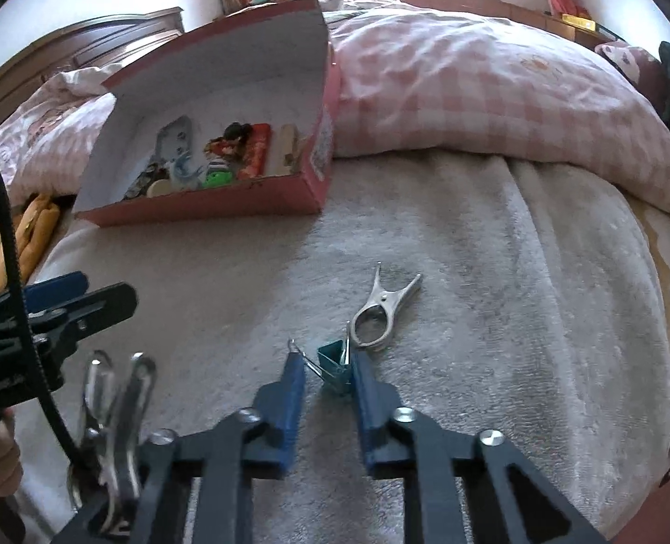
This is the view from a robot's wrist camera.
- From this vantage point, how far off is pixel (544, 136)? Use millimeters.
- 175 millimeters
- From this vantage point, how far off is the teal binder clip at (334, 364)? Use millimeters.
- 110 millimeters
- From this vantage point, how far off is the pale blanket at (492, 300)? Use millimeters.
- 135 millimeters
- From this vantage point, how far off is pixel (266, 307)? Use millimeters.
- 155 millimeters
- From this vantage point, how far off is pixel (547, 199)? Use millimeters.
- 169 millimeters
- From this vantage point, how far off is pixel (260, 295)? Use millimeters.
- 161 millimeters
